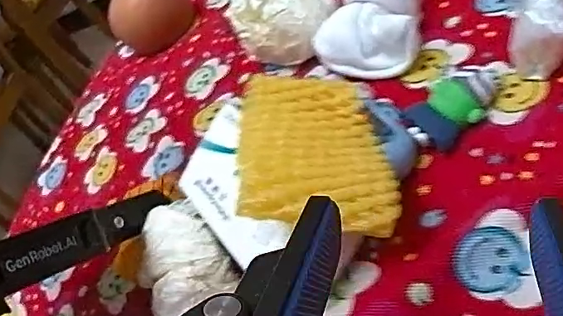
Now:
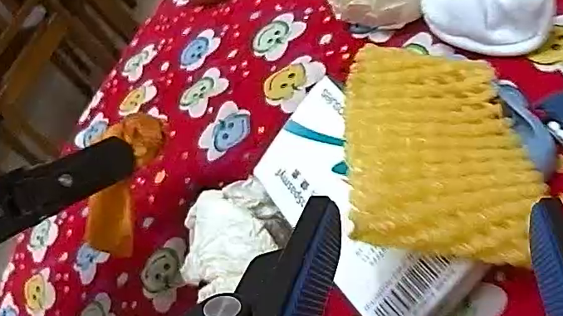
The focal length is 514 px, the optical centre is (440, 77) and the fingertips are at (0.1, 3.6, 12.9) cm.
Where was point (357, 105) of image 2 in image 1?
[245, 121]
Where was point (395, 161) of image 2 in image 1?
[269, 159]
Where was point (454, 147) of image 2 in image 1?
[320, 147]
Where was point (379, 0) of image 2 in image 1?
[281, 40]
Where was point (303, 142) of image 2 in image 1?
[216, 157]
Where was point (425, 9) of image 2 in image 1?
[315, 45]
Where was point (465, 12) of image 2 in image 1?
[345, 45]
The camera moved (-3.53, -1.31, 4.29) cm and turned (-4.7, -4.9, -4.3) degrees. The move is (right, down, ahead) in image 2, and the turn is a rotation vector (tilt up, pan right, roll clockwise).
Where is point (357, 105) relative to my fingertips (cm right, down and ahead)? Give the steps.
In image 1: (245, 121)
Lens distortion: too large to triangulate
Depth ≈ 15.5 cm
Right of the camera = (x − centre x) × depth / focal length = (357 − 440) × 15.5 / 514 = -2.5 cm
Down from the camera = (y − centre y) × depth / focal length = (105 − 77) × 15.5 / 514 = 0.8 cm
From the fingertips = (right, down, depth) − fingertips = (-2.5, 0.8, 15.5) − (0.1, 3.6, 12.9) = (-2.6, -2.8, 2.6) cm
If I closed now, would that point be between the fingertips? no
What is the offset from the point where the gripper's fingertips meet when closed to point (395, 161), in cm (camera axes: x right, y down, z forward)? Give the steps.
In image 1: (269, 159)
Lens distortion: too large to triangulate
Depth ≈ 13.9 cm
Right of the camera = (x − centre x) × depth / focal length = (395 − 440) × 13.9 / 514 = -1.2 cm
Down from the camera = (y − centre y) × depth / focal length = (161 − 77) × 13.9 / 514 = 2.3 cm
From the fingertips = (right, down, depth) − fingertips = (-1.2, 2.3, 13.9) − (0.1, 3.6, 12.9) = (-1.3, -1.3, 1.0) cm
If I closed now, would that point be between the fingertips? maybe
